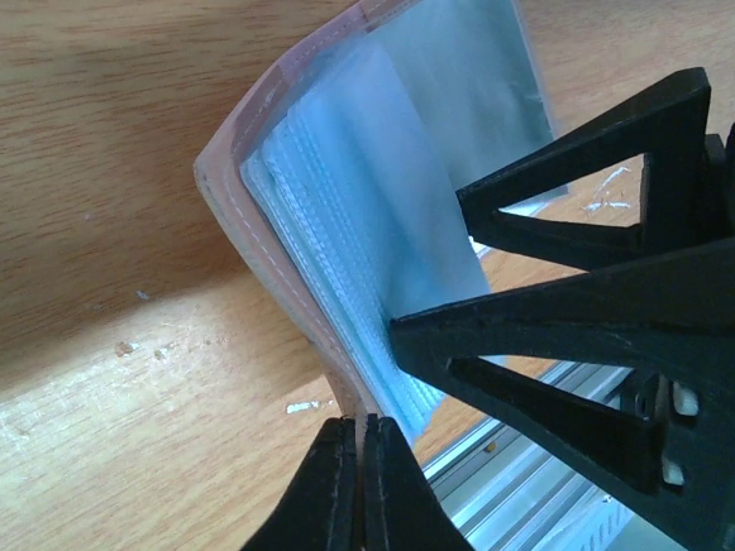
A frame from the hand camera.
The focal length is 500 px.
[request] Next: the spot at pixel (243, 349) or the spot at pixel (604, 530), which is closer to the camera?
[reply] spot at pixel (243, 349)
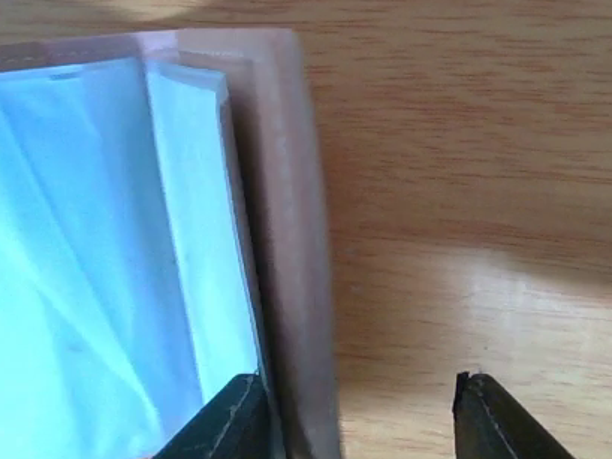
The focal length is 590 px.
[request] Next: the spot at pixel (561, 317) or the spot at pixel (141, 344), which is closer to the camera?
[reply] spot at pixel (561, 317)
